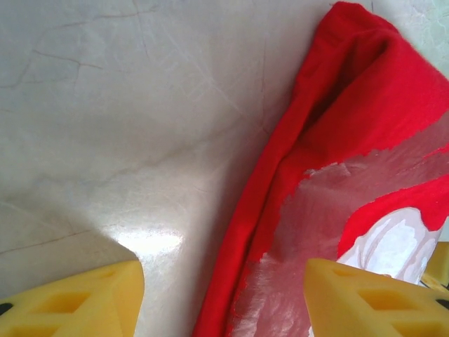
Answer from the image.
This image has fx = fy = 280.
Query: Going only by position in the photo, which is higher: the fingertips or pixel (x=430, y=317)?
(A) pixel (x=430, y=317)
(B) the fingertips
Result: (B)
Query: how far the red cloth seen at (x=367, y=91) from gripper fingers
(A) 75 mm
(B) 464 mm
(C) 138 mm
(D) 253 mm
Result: (A)
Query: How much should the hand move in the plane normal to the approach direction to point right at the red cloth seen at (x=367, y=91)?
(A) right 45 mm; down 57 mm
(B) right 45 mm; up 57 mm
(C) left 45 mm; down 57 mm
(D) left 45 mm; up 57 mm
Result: (B)
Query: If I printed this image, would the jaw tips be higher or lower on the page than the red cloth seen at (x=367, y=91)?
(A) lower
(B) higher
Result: (A)
